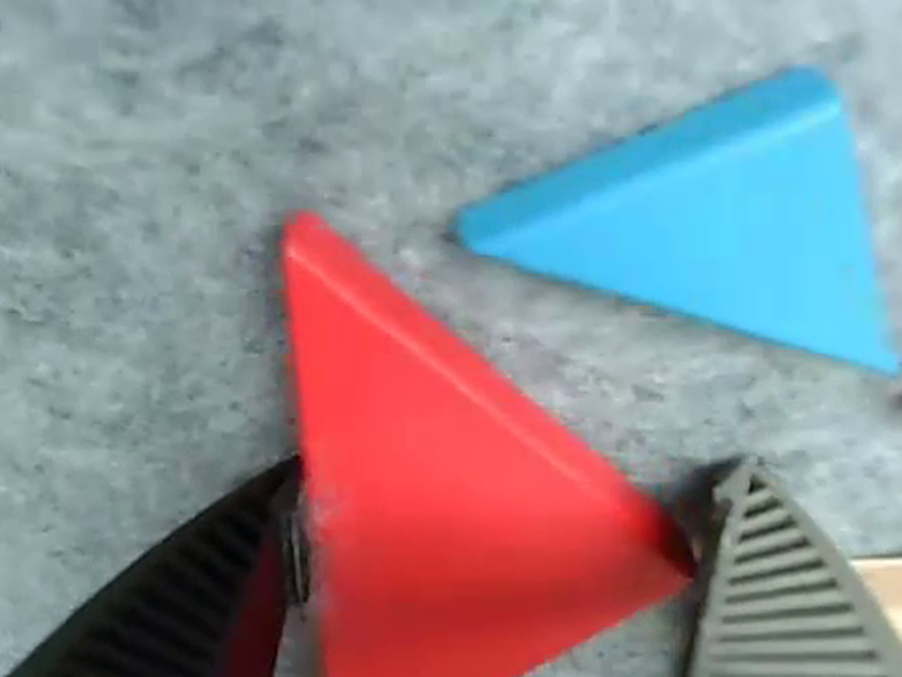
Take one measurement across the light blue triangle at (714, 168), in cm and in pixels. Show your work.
Actual size ≈ 2.1 cm
Opposite edges: (673, 310), (737, 90)
Size in the image = √((737 − 673)² + (310 − 90)²) = 229 px
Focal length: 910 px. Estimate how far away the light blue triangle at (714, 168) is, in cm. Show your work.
Depth = focal length × actual size / size in the image = 910 × 2.1 / 229 = 8.3 cm
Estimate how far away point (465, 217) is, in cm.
8.9
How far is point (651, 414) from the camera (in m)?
0.109
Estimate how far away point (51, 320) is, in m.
0.105
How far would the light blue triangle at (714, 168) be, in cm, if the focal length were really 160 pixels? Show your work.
Depth = focal length × actual size / size in the image = 160 × 2.1 / 229 = 1.5 cm
